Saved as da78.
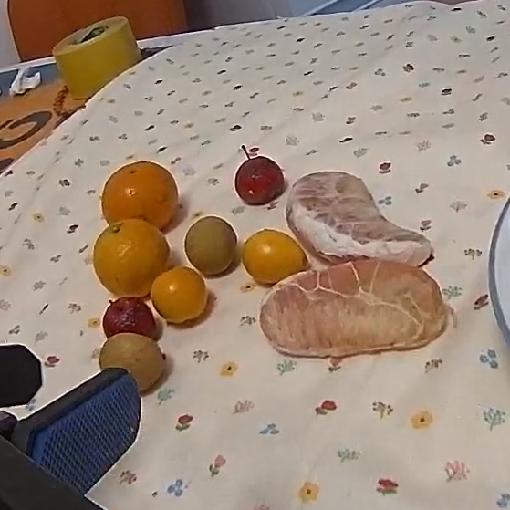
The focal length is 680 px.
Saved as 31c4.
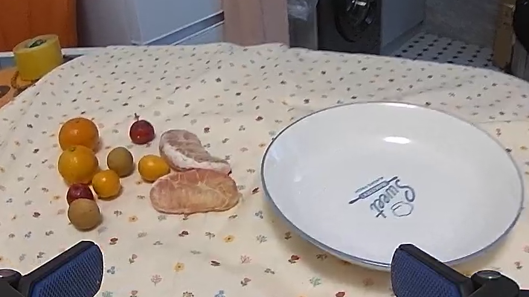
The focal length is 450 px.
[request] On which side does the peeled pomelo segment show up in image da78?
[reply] right
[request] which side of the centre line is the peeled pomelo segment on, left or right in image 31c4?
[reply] left
